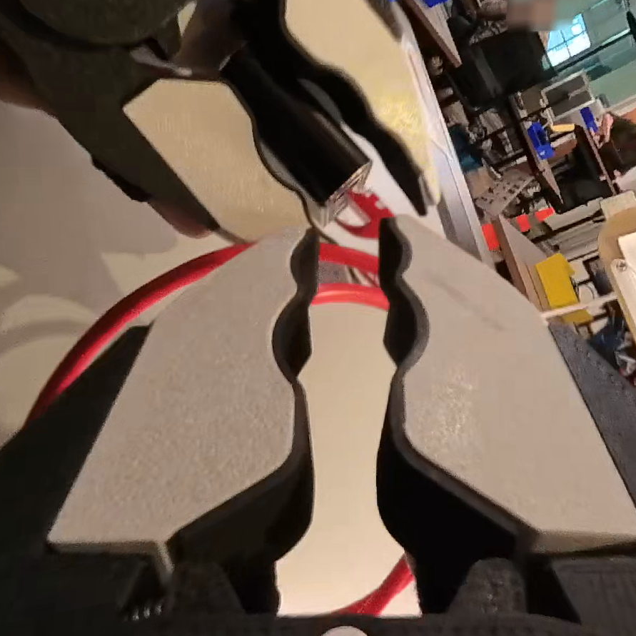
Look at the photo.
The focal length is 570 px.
foreground pick, the point at x=308, y=270 vs the point at x=335, y=84 = point at x=308, y=270
estimated depth of the point at x=122, y=607 (mm) = 62
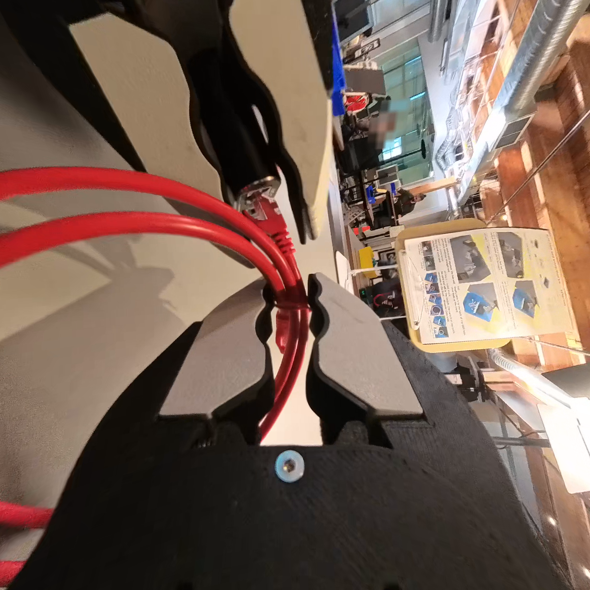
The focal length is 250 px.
foreground pick, the point at x=353, y=31 vs the point at x=181, y=252 = point at x=181, y=252
estimated depth of the point at x=118, y=113 (mm) = 82
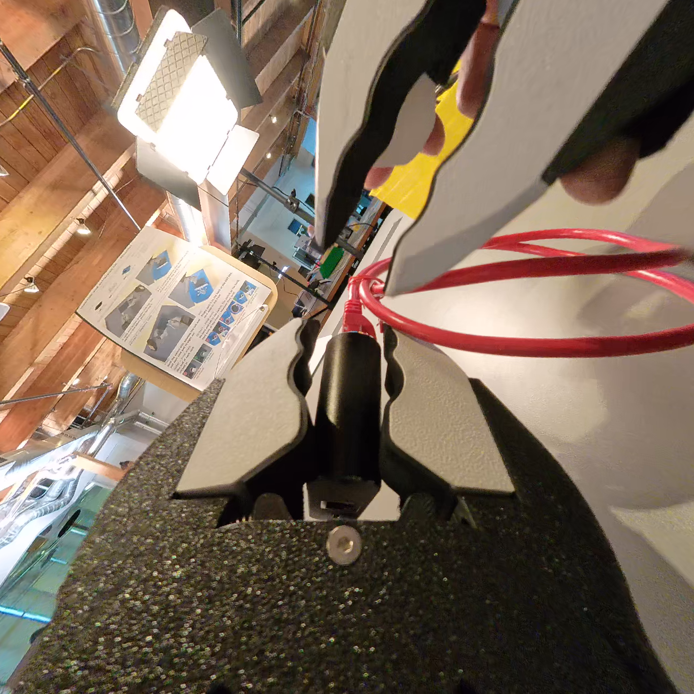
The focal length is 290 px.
foreground pick, the point at x=425, y=591 vs the point at x=423, y=337 = point at x=425, y=591
estimated depth of the point at x=475, y=207 (mm) = 79
